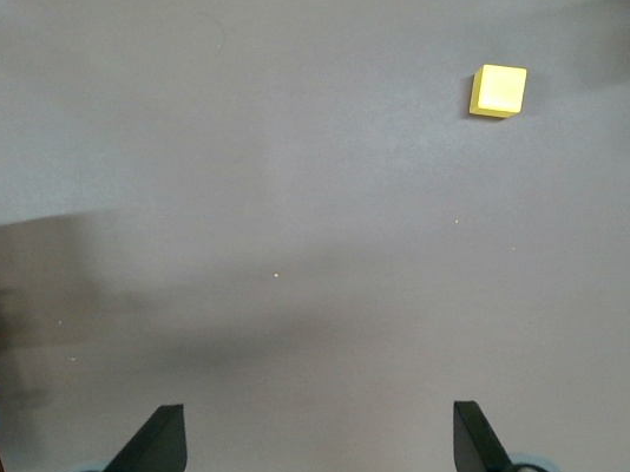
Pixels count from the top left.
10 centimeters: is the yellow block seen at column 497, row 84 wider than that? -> no
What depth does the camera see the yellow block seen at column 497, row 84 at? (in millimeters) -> 510
